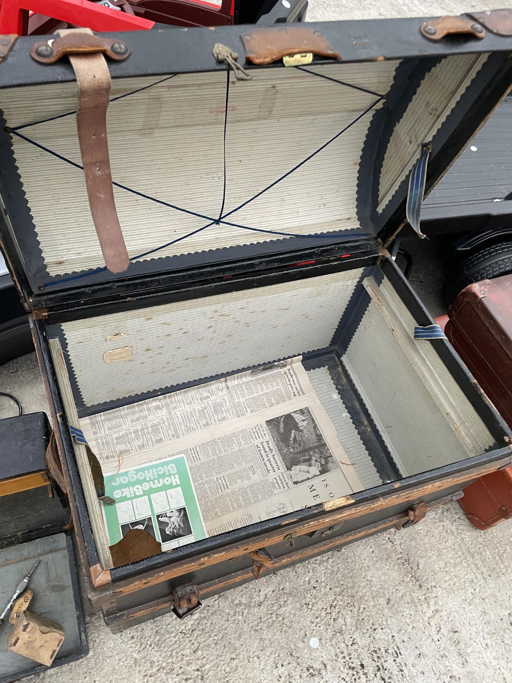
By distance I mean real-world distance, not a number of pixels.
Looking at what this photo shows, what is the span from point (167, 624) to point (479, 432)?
890 mm

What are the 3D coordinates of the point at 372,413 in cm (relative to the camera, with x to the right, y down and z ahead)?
(34, 21, 138)

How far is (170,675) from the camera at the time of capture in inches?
44.6

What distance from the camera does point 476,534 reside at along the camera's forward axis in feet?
4.61

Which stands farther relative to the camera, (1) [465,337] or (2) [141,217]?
(1) [465,337]

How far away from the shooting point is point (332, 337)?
4.89ft

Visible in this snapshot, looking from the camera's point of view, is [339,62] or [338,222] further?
[338,222]

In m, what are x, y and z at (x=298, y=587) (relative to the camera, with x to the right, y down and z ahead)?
(0.11, 0.66, 1.27)

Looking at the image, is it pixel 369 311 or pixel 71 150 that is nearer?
pixel 71 150

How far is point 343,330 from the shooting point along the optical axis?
1461 millimetres

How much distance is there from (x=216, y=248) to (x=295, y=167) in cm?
25

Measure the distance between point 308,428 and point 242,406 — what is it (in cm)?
20

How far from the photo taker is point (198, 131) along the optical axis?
0.88 m

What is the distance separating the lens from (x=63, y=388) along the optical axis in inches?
39.0

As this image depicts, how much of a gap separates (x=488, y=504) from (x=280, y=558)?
24.8 inches

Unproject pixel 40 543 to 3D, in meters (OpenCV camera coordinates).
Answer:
(-0.54, 0.50, 1.18)

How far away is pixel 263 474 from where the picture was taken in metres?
1.26

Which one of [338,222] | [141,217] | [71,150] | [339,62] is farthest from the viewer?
[338,222]

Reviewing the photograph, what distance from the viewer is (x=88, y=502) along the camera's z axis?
2.96 ft

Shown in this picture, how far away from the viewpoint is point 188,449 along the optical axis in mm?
1275

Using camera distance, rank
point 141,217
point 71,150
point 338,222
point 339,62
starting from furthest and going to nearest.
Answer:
point 338,222
point 141,217
point 71,150
point 339,62

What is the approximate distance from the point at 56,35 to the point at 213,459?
0.98 m

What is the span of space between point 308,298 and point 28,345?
865 mm
